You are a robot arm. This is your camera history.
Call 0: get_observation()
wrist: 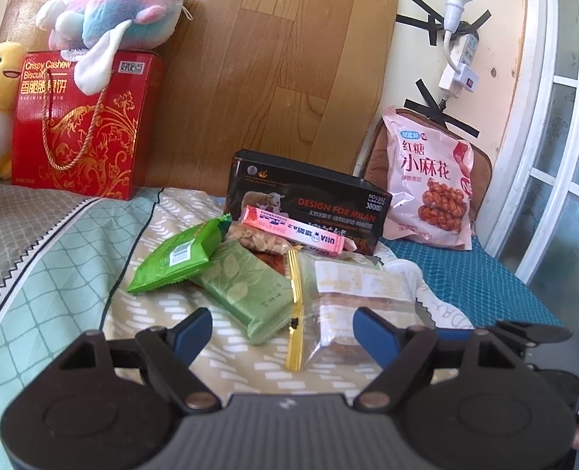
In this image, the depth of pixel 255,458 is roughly 41 mm.
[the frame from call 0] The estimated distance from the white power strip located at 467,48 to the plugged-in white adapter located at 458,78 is 89 mm.
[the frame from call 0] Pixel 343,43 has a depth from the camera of 399 mm.
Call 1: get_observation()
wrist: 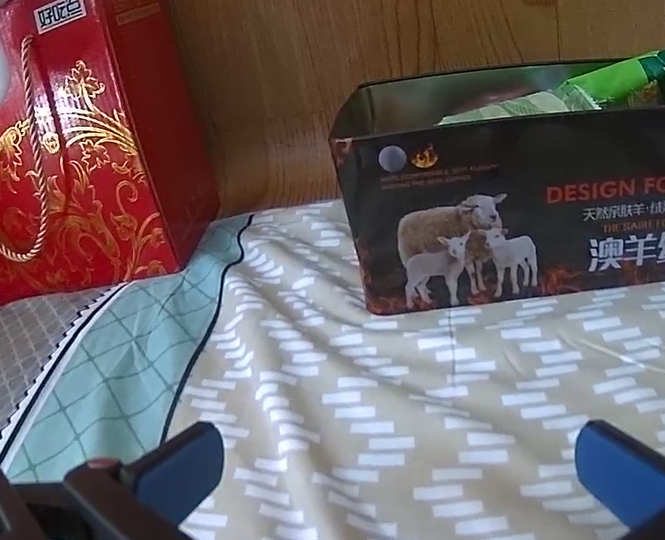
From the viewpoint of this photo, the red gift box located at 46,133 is 297 mm away.
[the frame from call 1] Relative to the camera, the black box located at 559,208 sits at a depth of 214 mm.
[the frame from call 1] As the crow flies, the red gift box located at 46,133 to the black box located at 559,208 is 282 mm.
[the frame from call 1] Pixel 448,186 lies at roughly 216 mm from the camera.
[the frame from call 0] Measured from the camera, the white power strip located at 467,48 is 410 mm away.
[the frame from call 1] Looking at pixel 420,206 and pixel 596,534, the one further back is pixel 420,206.
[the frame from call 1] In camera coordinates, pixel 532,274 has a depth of 230 mm.
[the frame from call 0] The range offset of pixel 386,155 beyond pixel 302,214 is 163 mm.
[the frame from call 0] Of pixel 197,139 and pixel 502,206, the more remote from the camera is pixel 502,206.
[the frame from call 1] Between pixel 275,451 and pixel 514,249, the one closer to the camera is pixel 275,451.
